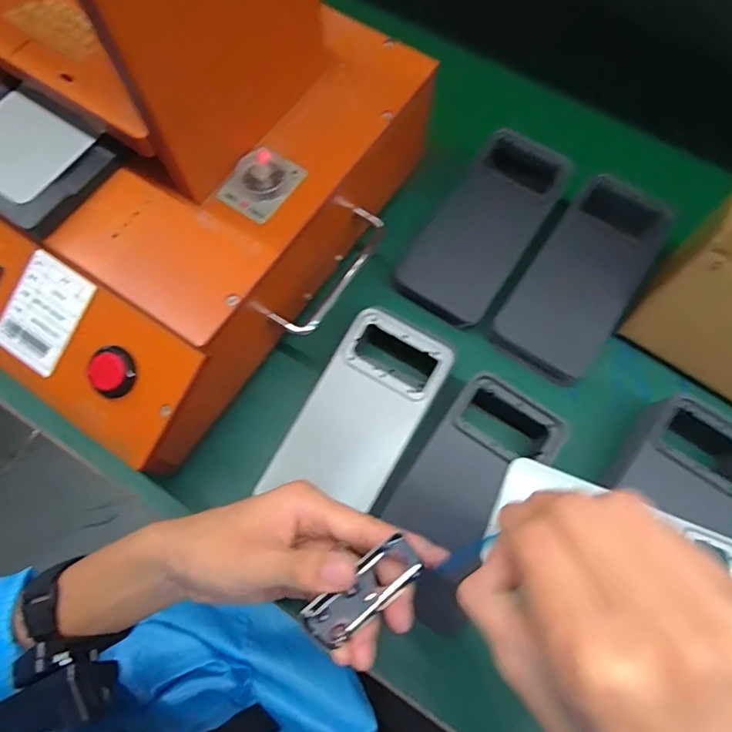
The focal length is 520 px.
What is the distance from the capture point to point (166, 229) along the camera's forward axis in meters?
0.33

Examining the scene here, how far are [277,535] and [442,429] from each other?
5.40 inches

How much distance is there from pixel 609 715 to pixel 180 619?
0.43 m

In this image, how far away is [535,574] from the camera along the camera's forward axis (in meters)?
0.16

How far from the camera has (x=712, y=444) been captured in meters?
0.39

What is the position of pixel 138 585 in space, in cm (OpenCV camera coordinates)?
(-12.9, 12.4, 29.3)

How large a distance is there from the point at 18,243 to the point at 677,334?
0.47 metres

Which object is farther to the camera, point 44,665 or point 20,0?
point 20,0

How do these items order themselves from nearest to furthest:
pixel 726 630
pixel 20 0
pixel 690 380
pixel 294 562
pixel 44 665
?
1. pixel 726 630
2. pixel 294 562
3. pixel 44 665
4. pixel 20 0
5. pixel 690 380

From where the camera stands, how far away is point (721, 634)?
0.14 meters

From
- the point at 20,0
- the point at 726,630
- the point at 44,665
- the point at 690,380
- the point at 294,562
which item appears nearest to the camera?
the point at 726,630

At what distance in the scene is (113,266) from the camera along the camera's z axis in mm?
322

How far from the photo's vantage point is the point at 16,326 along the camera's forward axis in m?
0.33

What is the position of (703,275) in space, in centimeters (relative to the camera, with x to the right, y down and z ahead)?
(21.6, -5.8, 33.1)

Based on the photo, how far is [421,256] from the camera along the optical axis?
41.9cm

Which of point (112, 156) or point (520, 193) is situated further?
point (520, 193)

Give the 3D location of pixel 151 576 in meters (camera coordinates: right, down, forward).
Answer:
(-0.120, 0.118, 0.288)

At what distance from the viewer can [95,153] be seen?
32.9 cm

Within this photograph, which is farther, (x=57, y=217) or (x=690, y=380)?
(x=690, y=380)

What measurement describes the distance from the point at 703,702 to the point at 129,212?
1.183 ft

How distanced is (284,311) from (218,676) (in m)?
0.34

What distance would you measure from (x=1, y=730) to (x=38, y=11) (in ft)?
1.39

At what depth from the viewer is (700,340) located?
0.38m
